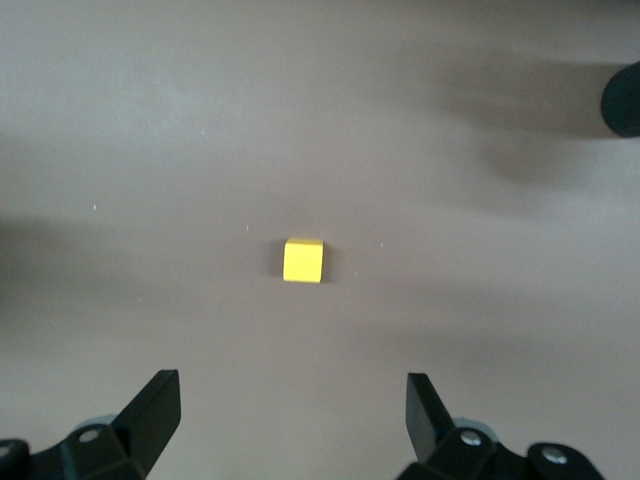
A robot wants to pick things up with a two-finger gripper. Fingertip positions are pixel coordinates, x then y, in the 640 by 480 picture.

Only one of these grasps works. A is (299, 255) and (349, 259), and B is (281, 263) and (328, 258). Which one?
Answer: B

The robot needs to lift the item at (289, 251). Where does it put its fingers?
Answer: [[279, 256], [330, 258]]

